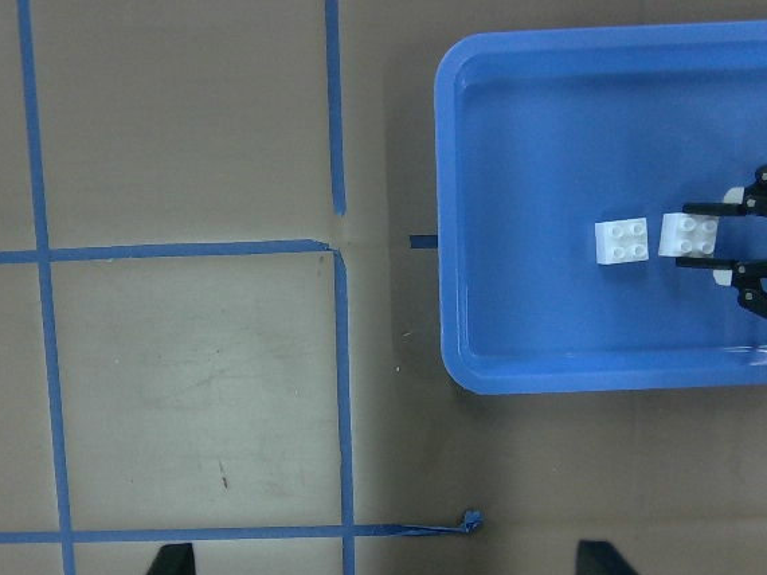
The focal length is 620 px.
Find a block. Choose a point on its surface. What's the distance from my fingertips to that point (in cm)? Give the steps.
Where the fingertips would meet: at (388, 548), depth ≈ 16.0 cm
Block: at (622, 238), depth ≈ 47.4 cm
Forward = object depth - fingertip depth = 47.4 - 16.0 = 31.4 cm
Right of the fingertips ≈ 20.2 cm
Down from the fingertips ≈ -12.3 cm
Total distance = sqrt(forward^2 + right^2 + down^2) = sqrt(31.4^2 + 20.2^2 + (-12.3)^2) = 39.3 cm
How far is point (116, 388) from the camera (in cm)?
51.9
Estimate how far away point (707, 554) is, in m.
0.522
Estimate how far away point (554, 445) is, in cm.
51.5
